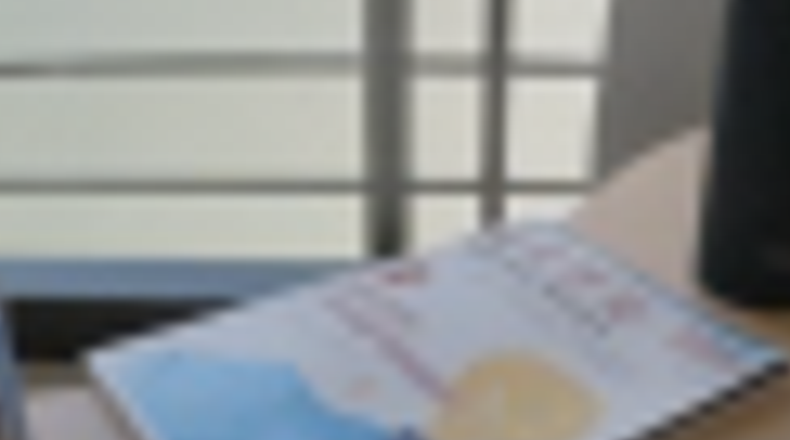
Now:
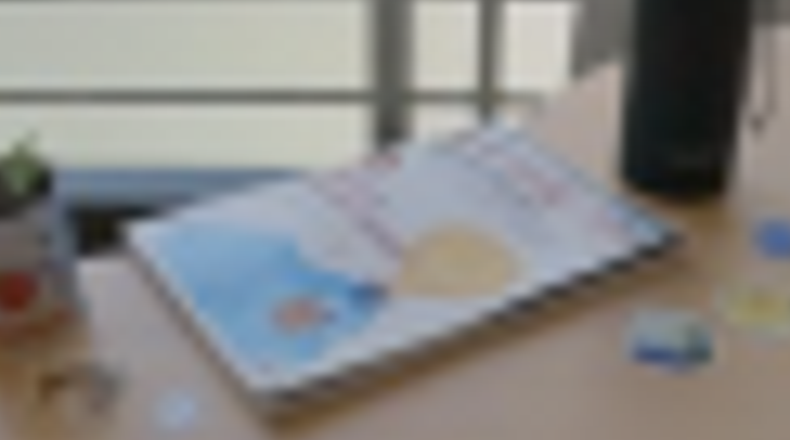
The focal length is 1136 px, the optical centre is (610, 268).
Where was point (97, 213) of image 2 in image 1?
[73, 319]
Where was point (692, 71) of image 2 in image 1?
[786, 151]
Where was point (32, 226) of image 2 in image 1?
out of view
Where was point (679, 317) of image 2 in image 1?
out of view
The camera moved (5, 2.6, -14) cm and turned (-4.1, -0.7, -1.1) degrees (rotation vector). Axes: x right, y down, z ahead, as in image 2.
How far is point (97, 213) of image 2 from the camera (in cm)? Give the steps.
In image 1: (73, 319)
Lens distortion: too large to triangulate
Depth by eye ~ 188.4 cm
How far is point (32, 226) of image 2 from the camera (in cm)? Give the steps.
In image 1: out of view, so can't triangulate
Depth by eye ~ 53.0 cm
